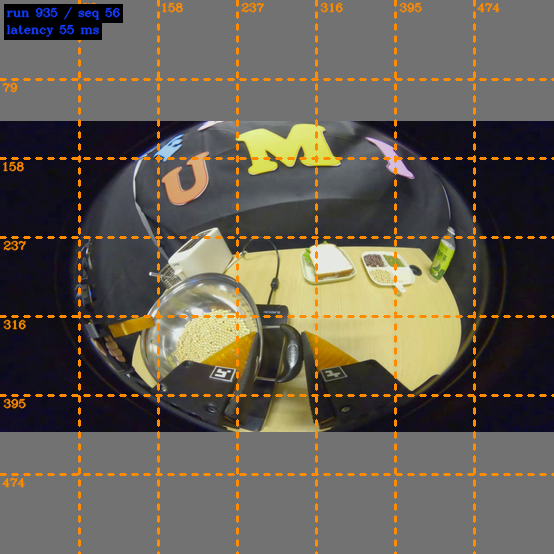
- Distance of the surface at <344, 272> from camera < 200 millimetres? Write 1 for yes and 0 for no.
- 0
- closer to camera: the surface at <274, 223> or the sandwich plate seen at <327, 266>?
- the sandwich plate seen at <327, 266>
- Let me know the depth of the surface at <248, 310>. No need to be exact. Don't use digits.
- two hundred five millimetres
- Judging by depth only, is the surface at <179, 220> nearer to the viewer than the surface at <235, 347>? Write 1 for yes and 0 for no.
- 0
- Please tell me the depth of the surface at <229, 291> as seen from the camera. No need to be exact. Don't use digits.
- two hundred thirty millimetres
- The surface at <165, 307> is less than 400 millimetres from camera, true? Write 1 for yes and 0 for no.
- 1
